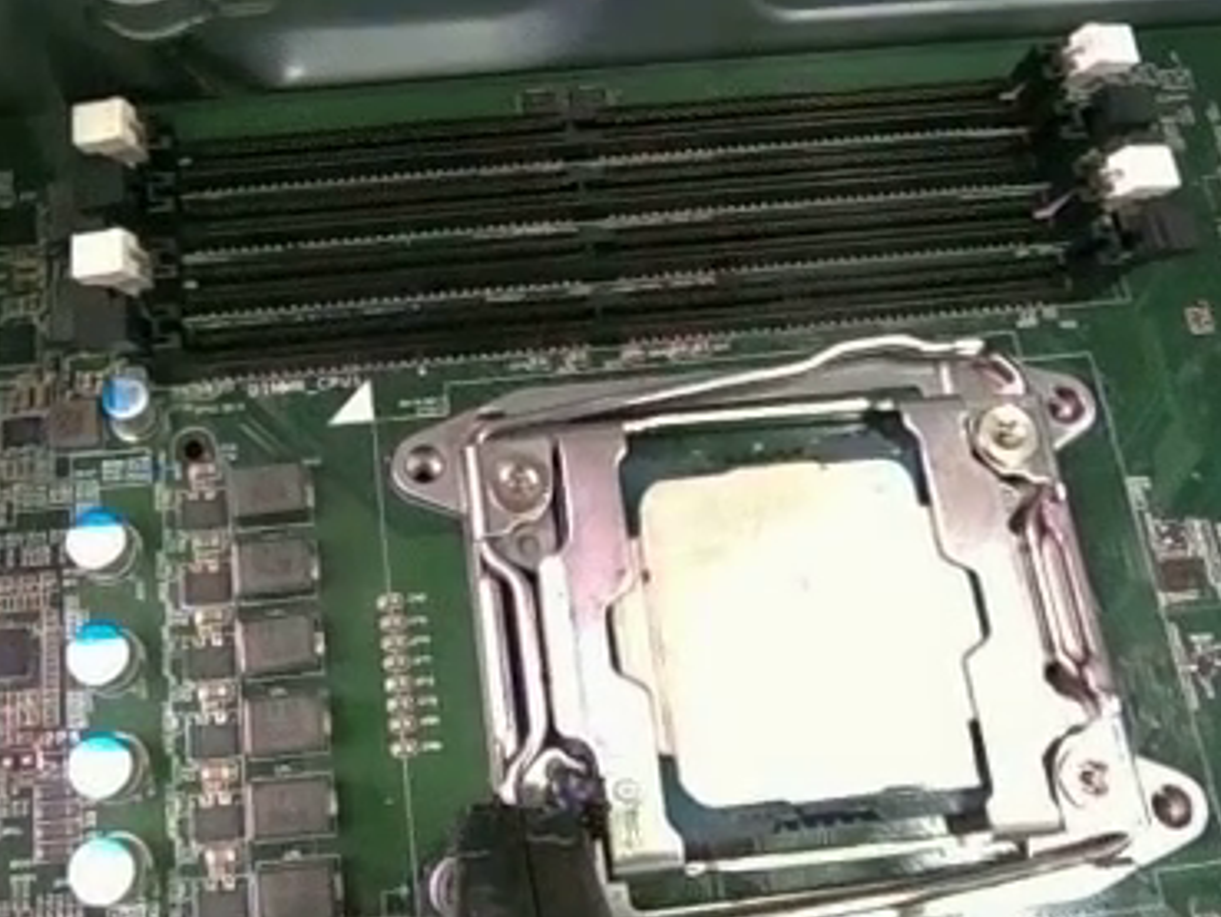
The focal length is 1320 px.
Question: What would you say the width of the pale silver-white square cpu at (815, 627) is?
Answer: 49 mm

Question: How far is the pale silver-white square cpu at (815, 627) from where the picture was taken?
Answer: 174 mm

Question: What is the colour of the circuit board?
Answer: The circuit board is green.

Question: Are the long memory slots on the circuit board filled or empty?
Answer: They are empty.

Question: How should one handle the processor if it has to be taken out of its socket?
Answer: It should be held by its edges, without touching the contacts on its underside.

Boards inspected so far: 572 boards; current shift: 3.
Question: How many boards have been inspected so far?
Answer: 572 boards

